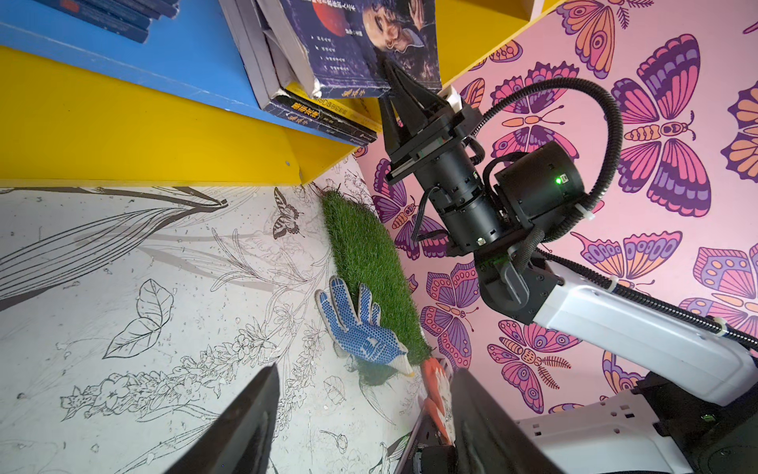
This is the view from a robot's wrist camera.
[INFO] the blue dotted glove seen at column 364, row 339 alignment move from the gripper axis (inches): right 0.2, down 9.5
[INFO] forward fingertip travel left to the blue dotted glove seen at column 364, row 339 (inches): 9.5
